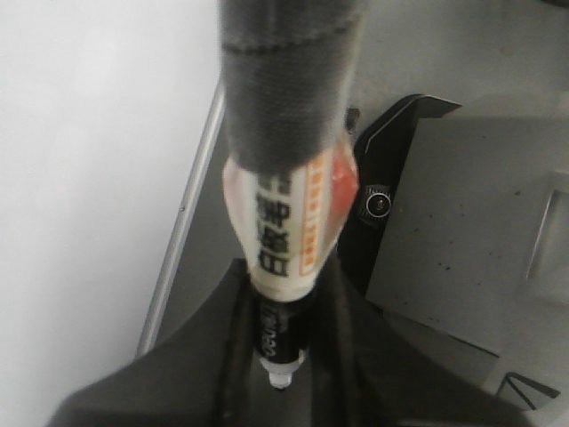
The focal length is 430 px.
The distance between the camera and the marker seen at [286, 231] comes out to 8.2 centimetres.
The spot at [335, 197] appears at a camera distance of 8.4 centimetres.
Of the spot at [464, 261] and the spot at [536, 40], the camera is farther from the spot at [536, 40].
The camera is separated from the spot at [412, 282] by 71.2 centimetres.
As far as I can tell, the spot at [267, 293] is 9.7 centimetres from the camera.
